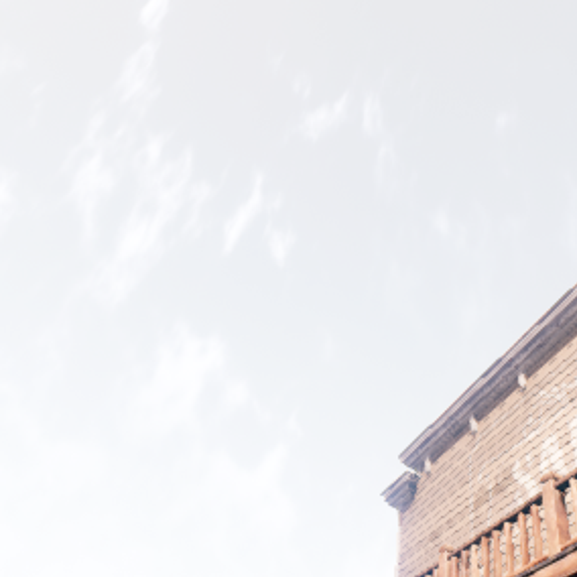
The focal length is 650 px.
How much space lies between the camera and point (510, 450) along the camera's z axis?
13.8 meters

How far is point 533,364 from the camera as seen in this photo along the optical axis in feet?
48.1

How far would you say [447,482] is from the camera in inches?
612

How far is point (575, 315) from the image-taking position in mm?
13837

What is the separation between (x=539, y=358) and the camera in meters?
14.5

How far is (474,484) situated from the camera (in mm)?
14431

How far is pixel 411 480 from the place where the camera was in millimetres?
16914
